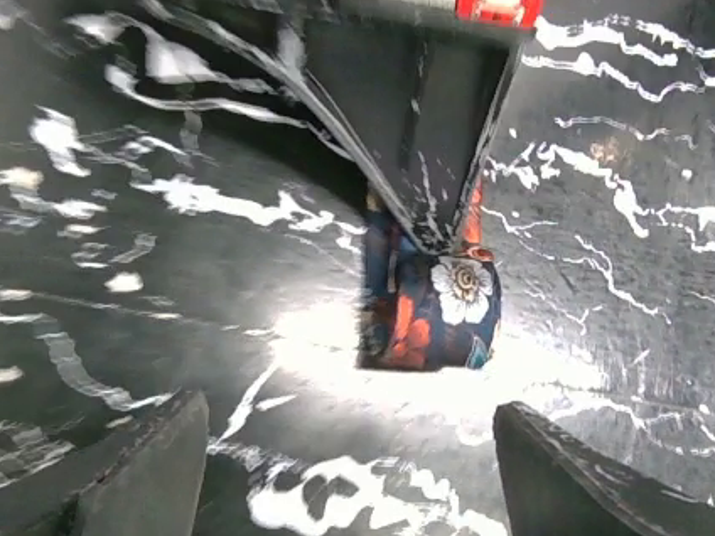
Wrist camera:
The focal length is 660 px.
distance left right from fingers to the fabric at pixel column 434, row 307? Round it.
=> Right by 2 cm
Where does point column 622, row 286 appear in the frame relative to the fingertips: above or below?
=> Above
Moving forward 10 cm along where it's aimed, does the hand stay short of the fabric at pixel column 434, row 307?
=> No
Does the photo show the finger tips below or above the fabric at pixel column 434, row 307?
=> Below
